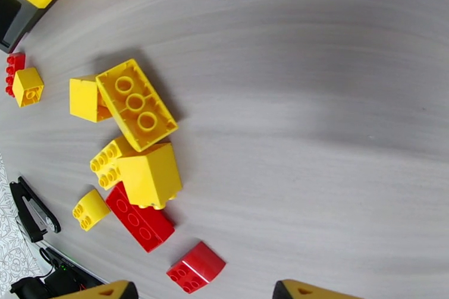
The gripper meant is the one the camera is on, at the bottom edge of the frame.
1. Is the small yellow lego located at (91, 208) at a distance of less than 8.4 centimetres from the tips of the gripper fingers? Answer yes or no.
No
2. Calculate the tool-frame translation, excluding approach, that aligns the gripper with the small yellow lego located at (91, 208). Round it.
Left by 13 centimetres; down by 7 centimetres
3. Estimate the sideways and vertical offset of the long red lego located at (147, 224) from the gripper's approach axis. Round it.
Left by 5 centimetres; down by 5 centimetres
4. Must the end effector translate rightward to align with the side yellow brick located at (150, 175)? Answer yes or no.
No
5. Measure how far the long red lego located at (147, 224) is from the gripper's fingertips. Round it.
12 centimetres
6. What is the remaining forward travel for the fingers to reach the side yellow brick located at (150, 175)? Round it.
9 centimetres
